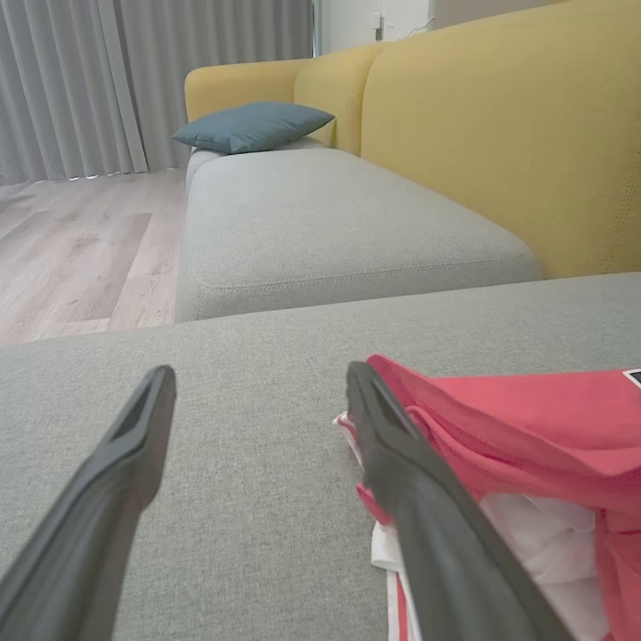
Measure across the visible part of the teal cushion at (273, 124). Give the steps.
Actual span ≈ 65.6 cm
Edge pixels: (173, 135), (334, 119)
Span in pixels = √((334 − 173)² + (135 − 119)²) = 162 px
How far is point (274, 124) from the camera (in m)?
1.61
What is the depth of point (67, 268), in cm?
170.2
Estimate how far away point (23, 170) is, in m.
3.50
